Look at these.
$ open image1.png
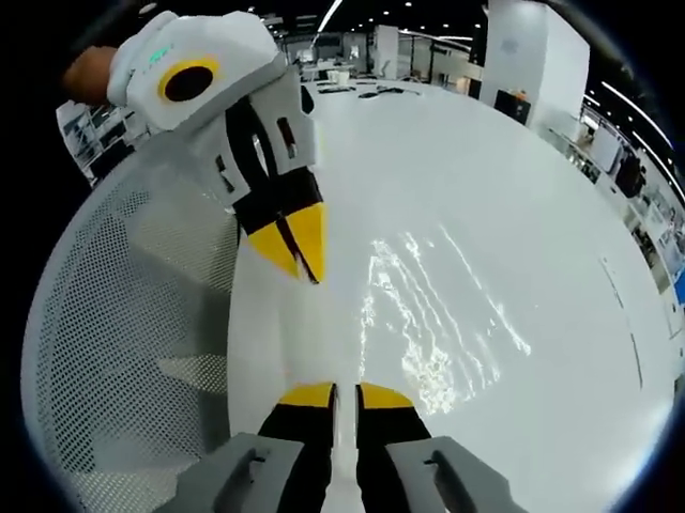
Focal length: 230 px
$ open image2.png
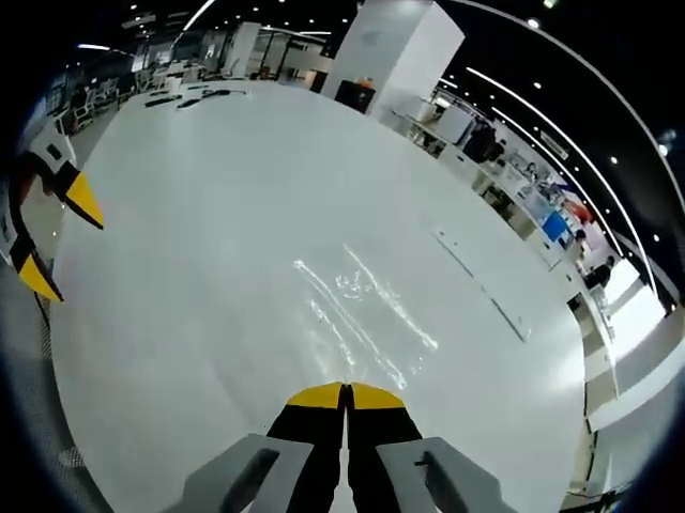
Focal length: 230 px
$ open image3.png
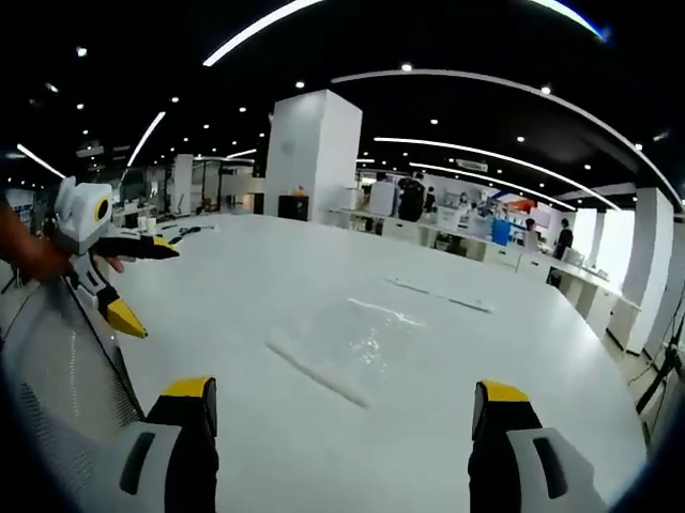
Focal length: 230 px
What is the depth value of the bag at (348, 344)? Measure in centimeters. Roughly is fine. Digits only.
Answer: 32
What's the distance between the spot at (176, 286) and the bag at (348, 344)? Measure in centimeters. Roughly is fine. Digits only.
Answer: 40
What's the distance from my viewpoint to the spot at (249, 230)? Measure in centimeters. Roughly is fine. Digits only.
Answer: 106
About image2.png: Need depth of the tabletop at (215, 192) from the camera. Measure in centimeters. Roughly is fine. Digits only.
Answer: 25
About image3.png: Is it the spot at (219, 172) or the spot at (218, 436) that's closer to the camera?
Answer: spot at (218, 436)
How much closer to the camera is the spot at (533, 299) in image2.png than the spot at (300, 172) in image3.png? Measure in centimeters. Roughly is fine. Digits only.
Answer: 214
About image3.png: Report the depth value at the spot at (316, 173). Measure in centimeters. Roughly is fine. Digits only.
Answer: 248
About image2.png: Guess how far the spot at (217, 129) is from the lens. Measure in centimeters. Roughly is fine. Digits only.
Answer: 37
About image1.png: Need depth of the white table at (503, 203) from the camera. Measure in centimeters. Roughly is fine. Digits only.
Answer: 26
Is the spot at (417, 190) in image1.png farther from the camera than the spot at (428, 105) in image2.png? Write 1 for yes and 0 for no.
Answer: 0
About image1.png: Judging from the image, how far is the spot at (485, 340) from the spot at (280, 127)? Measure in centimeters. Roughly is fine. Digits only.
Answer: 21
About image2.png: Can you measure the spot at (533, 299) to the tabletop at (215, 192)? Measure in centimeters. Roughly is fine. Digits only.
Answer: 73
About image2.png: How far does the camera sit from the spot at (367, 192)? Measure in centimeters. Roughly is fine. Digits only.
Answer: 39
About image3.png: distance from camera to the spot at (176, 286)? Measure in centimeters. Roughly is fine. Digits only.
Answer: 40
